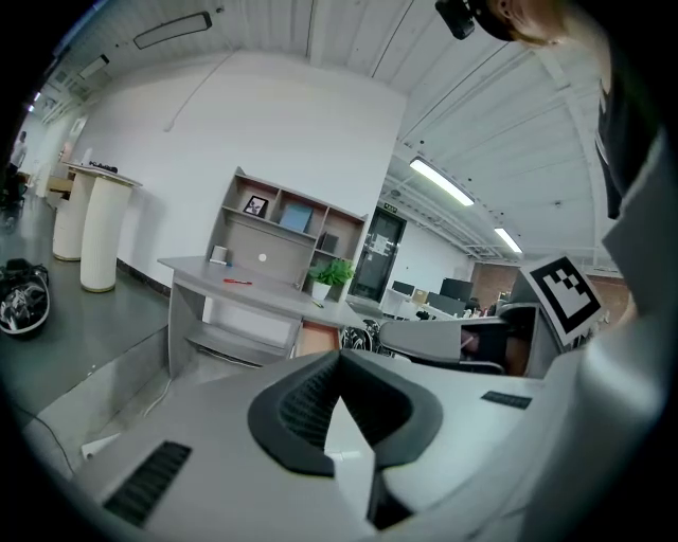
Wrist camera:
How far back from the lens is point (420,195)?
2843 mm.

How far back from the lens is point (264,313)?
631 mm.

How far back from the lens is point (245,227)?
952 mm.

How far back from the lens is point (480,246)?
3599 mm.

